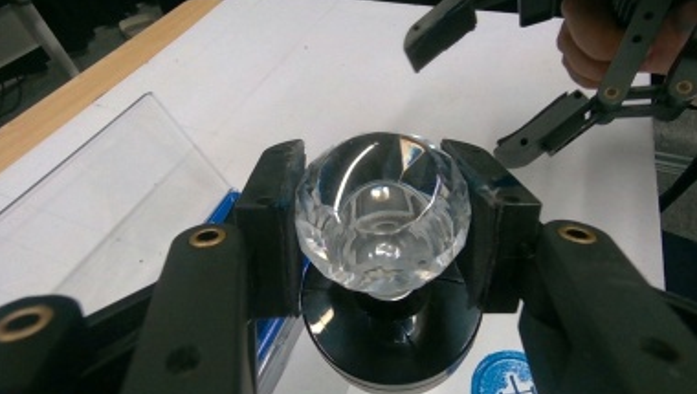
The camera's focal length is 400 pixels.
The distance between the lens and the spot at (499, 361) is 20.9 cm.
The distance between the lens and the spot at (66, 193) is 20.7 cm.
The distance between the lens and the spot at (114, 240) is 28.3 cm.
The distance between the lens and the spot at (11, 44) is 143.6 cm.
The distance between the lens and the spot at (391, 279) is 8.3 cm.
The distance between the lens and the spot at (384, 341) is 9.6 cm.
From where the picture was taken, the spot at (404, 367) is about 9.3 cm away.
